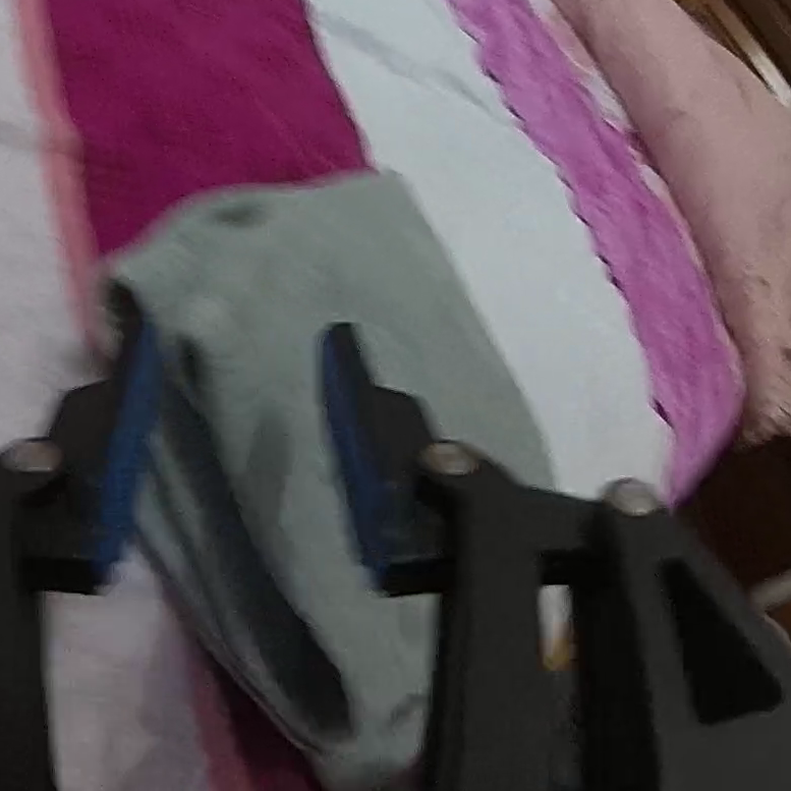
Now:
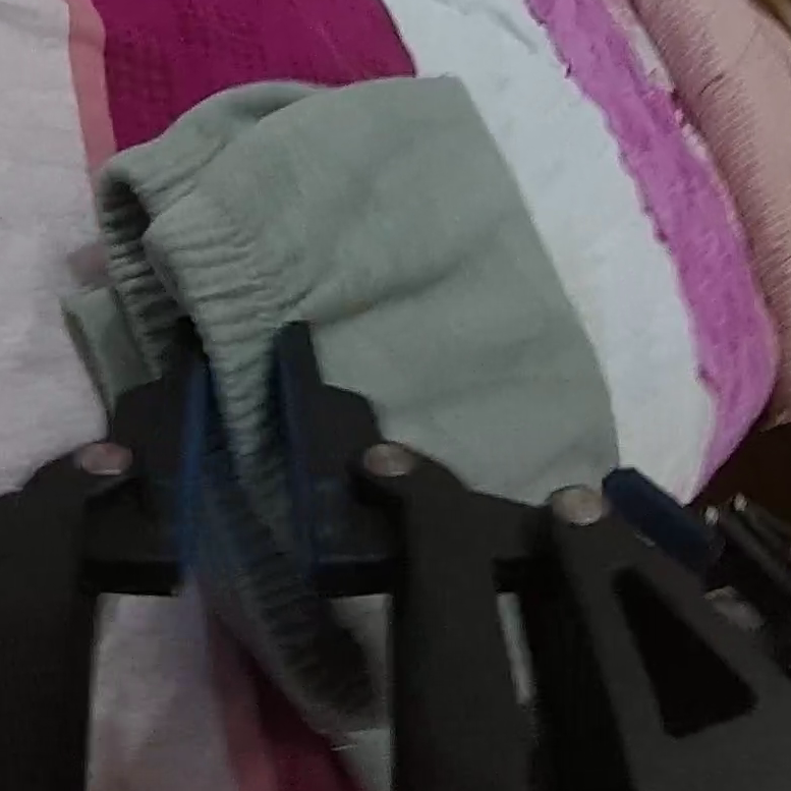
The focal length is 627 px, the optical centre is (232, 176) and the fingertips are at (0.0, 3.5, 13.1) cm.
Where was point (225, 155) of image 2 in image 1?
[209, 257]
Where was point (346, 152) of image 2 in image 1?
[313, 245]
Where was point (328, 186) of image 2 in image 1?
[301, 277]
